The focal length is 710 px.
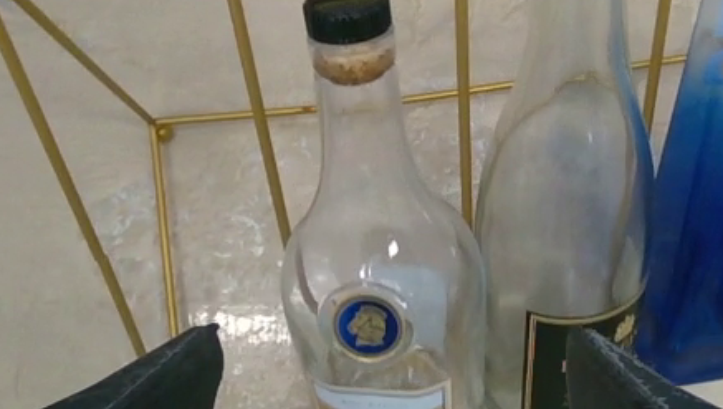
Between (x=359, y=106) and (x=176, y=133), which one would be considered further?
(x=176, y=133)

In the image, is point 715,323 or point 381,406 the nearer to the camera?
point 381,406

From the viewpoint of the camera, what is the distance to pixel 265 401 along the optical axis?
429 mm

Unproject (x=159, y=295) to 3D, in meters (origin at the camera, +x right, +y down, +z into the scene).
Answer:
(-0.121, 0.055, 0.441)

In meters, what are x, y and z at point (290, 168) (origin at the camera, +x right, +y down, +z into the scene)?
(-0.043, -0.023, 0.452)

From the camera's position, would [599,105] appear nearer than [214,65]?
Yes

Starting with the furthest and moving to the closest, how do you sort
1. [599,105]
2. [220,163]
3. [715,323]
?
[220,163], [715,323], [599,105]

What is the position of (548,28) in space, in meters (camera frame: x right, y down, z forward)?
(0.070, -0.065, 0.260)

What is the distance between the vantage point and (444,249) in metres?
0.288

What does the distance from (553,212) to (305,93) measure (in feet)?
0.712

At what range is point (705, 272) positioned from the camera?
32.7 centimetres

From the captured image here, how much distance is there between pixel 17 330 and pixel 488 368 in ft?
0.932

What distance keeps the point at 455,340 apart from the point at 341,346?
0.166 feet

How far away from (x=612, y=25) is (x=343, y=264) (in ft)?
0.447

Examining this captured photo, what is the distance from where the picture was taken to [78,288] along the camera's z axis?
0.444 meters

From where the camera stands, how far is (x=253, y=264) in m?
0.443

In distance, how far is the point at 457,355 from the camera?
30.3 cm

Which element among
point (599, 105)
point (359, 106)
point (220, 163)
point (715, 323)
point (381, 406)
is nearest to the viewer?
point (359, 106)

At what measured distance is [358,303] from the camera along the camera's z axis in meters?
0.275

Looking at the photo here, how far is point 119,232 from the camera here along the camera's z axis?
0.448 m

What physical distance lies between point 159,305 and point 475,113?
22.8cm

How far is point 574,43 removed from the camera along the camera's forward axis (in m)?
0.259

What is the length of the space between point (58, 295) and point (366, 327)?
247mm
